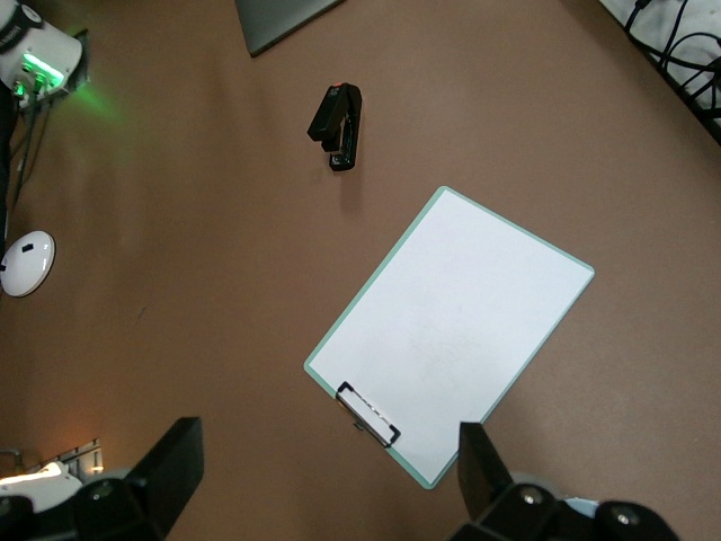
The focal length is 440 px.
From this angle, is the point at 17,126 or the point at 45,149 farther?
the point at 17,126

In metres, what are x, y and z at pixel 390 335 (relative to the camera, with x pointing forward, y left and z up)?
(0.549, -0.034, -0.079)

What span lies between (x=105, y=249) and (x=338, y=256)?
491mm

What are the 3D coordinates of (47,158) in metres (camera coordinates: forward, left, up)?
(0.997, 0.728, 0.263)

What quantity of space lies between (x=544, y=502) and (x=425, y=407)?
417 millimetres

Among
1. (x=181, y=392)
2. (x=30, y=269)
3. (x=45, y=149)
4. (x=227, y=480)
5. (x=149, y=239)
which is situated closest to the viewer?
(x=227, y=480)

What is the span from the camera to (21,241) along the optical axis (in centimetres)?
89.7

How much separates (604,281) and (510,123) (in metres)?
0.244

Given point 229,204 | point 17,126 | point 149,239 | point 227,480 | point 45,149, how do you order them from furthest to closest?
point 17,126, point 45,149, point 149,239, point 229,204, point 227,480

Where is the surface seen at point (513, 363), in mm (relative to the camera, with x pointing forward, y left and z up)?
(485, -167, -102)

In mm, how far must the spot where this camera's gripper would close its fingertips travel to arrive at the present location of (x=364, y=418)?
379

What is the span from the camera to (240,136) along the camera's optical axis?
77.3 cm

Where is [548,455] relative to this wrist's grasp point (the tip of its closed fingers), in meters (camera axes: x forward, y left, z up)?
(0.282, -0.201, -0.129)

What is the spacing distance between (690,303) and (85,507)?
0.525 metres

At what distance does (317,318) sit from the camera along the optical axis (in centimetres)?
59.9

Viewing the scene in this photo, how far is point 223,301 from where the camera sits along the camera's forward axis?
66.9 cm

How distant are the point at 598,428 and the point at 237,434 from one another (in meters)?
0.440

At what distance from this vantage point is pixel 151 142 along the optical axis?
86.4 centimetres

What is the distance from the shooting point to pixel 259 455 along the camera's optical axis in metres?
0.566

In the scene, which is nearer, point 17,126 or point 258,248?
point 258,248

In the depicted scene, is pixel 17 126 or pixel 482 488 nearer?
pixel 482 488

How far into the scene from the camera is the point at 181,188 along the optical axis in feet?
2.585

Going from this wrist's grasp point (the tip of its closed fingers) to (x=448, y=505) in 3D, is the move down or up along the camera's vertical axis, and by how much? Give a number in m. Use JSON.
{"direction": "down", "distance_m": 0.191}

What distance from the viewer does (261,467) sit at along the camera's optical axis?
56.0 cm

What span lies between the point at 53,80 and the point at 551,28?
43.59 inches

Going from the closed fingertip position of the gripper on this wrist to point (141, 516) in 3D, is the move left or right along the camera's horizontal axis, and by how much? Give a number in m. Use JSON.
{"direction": "left", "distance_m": 0.041}

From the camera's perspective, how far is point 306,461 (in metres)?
0.540
